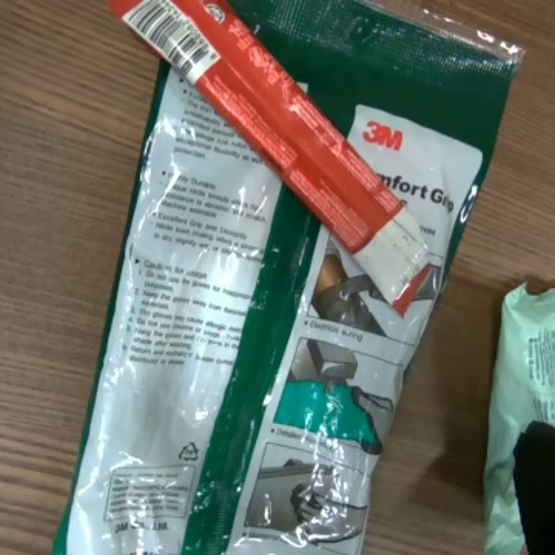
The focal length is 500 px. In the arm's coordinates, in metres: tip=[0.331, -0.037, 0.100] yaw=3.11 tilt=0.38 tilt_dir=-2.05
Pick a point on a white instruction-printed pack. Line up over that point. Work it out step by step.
White instruction-printed pack: at (259, 346)
Going straight down, the gripper lands at: (208, 335)
Error right in the picture ≈ 0.020 m
Error up in the picture ≈ -0.005 m
Picture right, in the arm's axes = (cos(yaw), sin(yaw)) = (cos(3.11), sin(3.11)) = (-1.000, 0.032)
Picture up, in the arm's axes = (-sin(yaw), cos(yaw)) = (-0.032, -1.000)
Move = error right · picture right + error up · picture up = 0.020 · (-1.000, 0.032) + (-0.005) · (-0.032, -1.000) = (-0.020, 0.006) m
Target = tip + move = (0.331, -0.037) + (-0.020, 0.006) = (0.311, -0.031) m
Length of the move = √((-0.020)² + 0.006²) = 0.021 m
Lined up before moving (within 0.02 m)? 0.021 ≥ 0.02, so no
